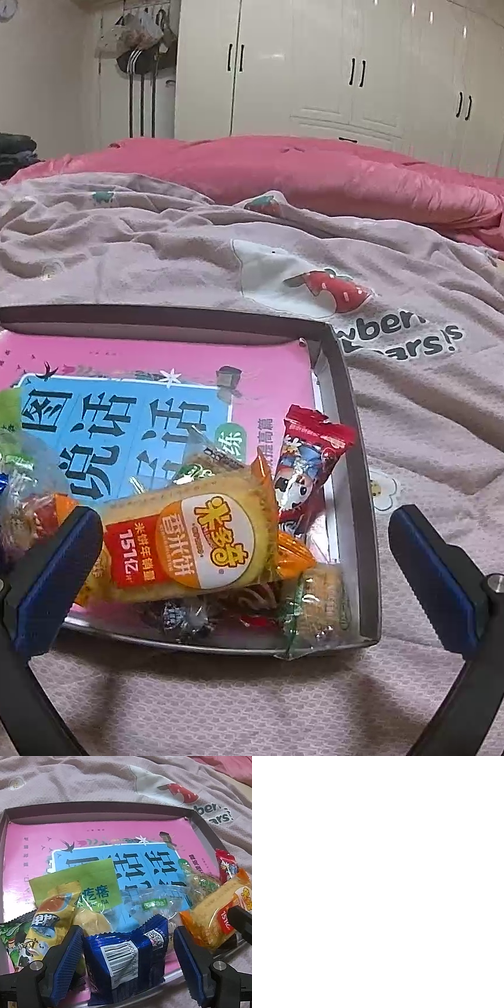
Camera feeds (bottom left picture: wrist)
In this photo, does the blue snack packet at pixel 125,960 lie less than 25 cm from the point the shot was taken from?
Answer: yes
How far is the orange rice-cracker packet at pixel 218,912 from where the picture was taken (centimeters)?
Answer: around 15.2 cm
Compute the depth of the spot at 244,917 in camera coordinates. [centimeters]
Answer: around 12.3 cm
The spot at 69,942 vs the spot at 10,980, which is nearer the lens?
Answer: the spot at 10,980
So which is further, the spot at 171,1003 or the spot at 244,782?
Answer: the spot at 244,782
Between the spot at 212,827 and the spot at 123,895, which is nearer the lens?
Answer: the spot at 123,895
